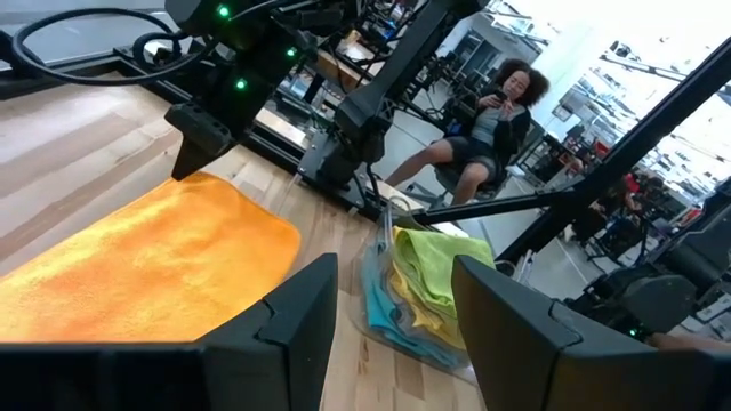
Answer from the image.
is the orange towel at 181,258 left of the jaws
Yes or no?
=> yes
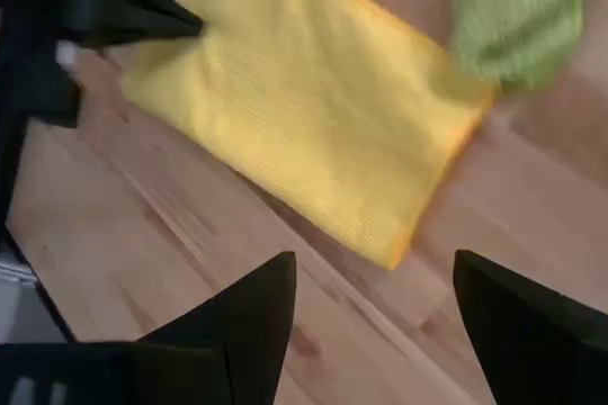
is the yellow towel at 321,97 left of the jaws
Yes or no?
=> yes
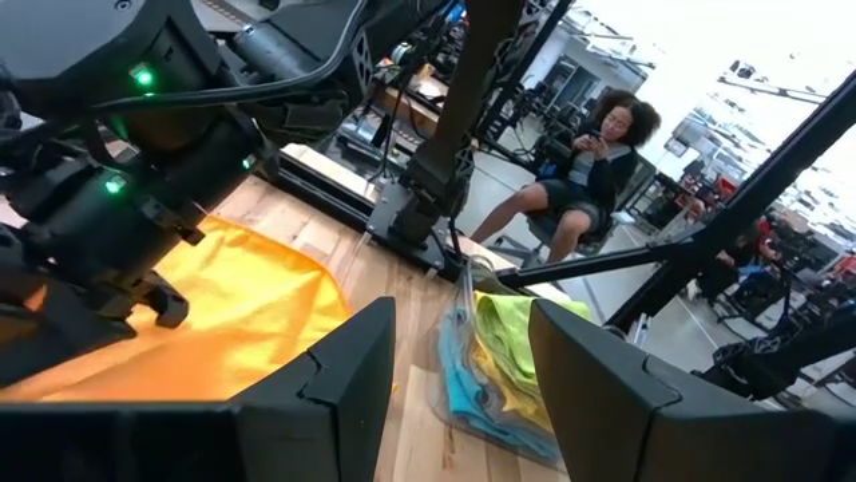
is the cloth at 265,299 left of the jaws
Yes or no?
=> yes
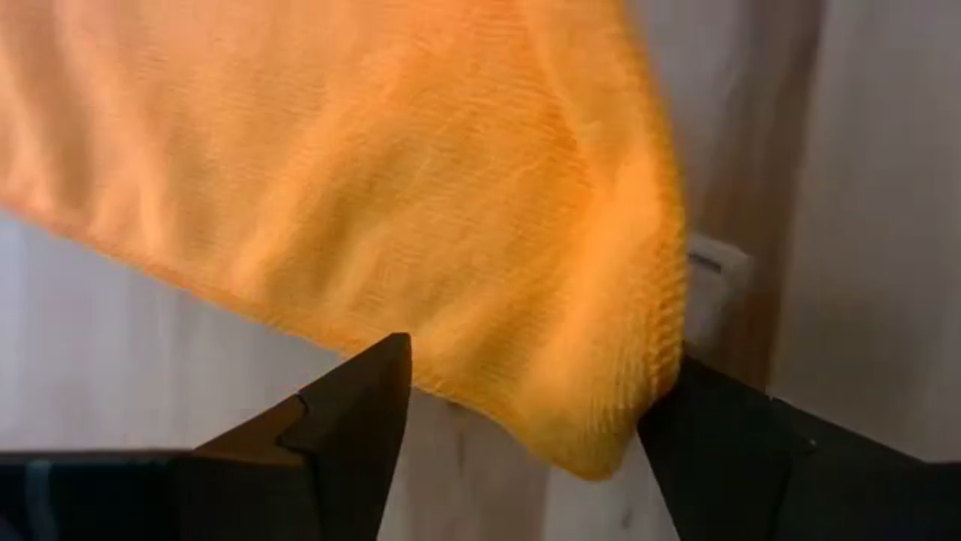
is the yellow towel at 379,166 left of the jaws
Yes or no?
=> yes
